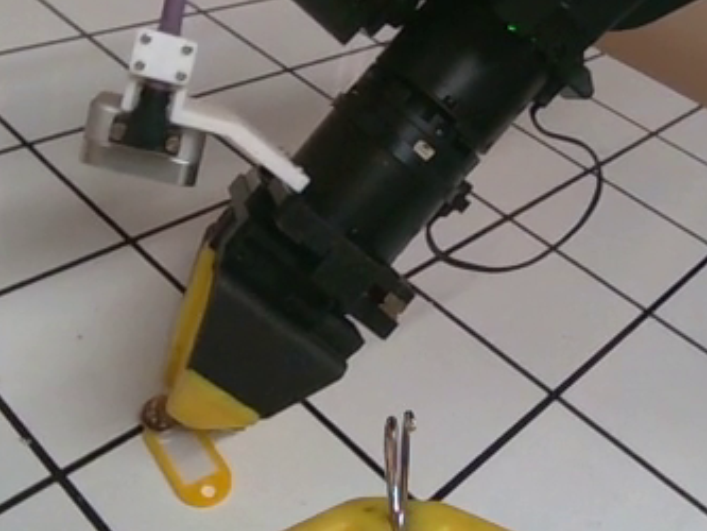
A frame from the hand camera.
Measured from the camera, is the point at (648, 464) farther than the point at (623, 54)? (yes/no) No.
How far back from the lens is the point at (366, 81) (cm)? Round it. 30
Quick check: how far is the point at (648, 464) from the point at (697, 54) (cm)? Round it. 49
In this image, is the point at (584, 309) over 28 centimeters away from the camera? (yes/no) Yes.
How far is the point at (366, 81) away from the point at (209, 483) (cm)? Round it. 16
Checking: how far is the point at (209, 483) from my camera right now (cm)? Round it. 33
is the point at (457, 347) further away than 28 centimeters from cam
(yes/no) Yes.
